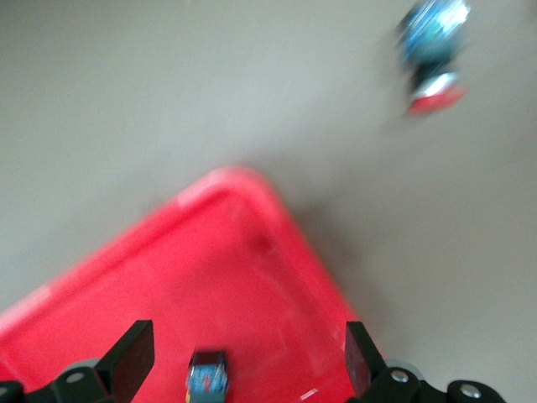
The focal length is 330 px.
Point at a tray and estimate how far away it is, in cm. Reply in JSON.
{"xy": [168, 277], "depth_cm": 30.5}
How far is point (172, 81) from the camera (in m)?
0.27
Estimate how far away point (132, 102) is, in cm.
27.3
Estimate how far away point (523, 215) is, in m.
0.31
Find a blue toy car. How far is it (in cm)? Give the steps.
Location: (206, 378)
Edges: (188, 376), (227, 376)
Apparent size = 227 - 188 = 39 px
Physical size ≈ 3.6 cm
Depth = focal length · physical size / apparent size = 330 · 3.6 / 39 = 30.5 cm
